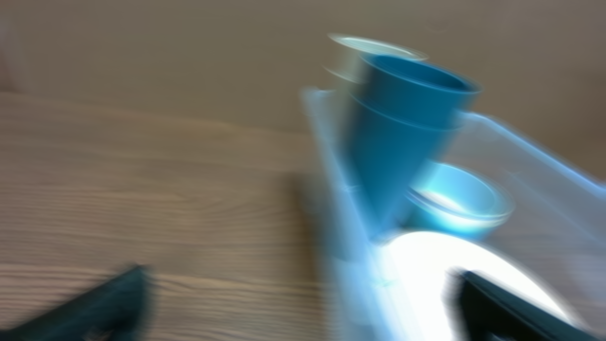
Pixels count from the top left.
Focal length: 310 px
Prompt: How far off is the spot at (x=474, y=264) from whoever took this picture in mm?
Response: 325 millimetres

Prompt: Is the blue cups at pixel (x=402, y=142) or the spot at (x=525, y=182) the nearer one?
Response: The blue cups at pixel (x=402, y=142)

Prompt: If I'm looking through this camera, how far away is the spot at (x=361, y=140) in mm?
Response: 272 millimetres

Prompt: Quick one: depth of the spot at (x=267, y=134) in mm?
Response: 584 millimetres

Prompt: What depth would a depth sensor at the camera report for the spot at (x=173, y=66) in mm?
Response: 536 millimetres

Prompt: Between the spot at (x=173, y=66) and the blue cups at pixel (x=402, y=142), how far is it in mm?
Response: 451 millimetres

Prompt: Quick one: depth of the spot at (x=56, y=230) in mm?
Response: 303 millimetres

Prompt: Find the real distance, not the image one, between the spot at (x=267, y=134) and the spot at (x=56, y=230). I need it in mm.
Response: 357 millimetres

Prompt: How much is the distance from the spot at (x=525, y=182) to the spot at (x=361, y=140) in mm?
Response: 246 millimetres

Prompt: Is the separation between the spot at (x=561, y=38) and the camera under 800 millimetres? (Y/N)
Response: Y

